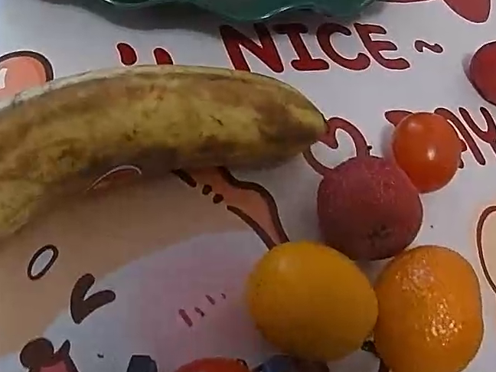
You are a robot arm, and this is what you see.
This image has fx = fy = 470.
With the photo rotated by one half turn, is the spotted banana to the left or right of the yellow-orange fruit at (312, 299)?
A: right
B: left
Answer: A
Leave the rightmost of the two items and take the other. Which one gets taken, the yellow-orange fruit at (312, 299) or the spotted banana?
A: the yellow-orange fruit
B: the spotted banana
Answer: B
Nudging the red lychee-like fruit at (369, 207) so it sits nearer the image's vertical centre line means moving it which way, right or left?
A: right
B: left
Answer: B
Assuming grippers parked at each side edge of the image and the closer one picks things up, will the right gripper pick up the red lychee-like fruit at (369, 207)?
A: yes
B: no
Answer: A
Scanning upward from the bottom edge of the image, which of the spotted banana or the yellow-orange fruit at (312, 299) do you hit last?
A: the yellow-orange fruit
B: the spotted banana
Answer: B
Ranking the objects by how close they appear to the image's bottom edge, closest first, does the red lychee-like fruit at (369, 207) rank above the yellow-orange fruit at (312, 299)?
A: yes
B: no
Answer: B
